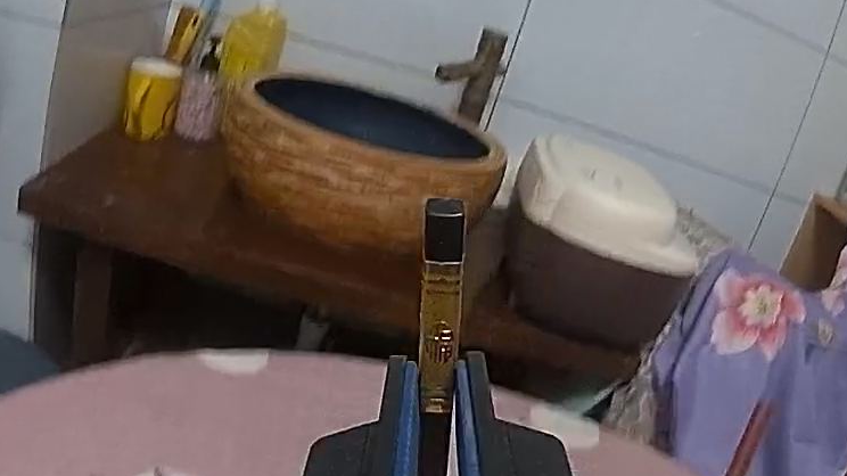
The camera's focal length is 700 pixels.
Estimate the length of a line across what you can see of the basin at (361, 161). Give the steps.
Actual size ~ 35.2 cm
Opposite edges: (220, 126), (486, 209)
Apparent size = sqrt((486 - 220)**2 + (209 - 126)**2) = 279 px
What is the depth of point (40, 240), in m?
0.83
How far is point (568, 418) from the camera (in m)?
0.65
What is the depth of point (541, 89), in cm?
119.9
